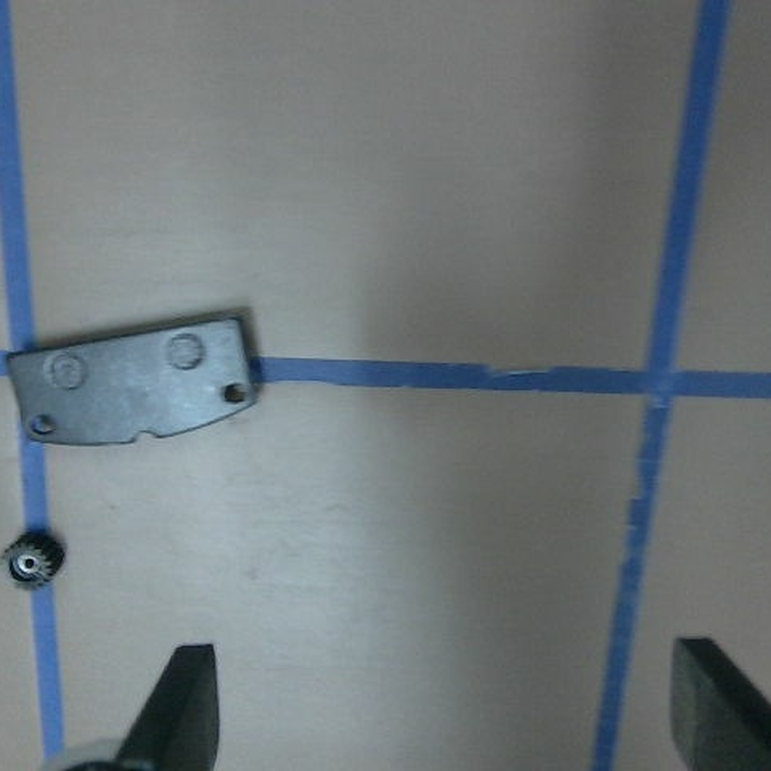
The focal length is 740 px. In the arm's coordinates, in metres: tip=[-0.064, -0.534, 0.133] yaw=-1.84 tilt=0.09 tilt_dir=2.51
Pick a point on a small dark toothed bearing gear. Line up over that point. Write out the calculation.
Small dark toothed bearing gear: at (32, 558)
Spot straight below the gripper: (426, 468)
Gap right in the image: about -0.157 m
Gap up in the image: about -0.034 m
Image right, in the arm's axes = (cos(yaw), sin(yaw)) = (cos(-1.84), sin(-1.84)) = (-0.266, -0.964)
Image up, in the arm's axes = (-sin(yaw), cos(yaw)) = (0.964, -0.266)
Move = gap right * image right + gap up * image up = -0.157 * (-0.266, -0.964) + (-0.034) * (0.964, -0.266) = (0.009, 0.160) m
Target = tip + move = (-0.064, -0.534) + (0.009, 0.160) = (-0.055, -0.374) m
Distance to move = sqrt(0.009^2 + 0.160^2) = 0.160 m
Already lined up (within 0.02 m)? 0.160 >= 0.02, so no
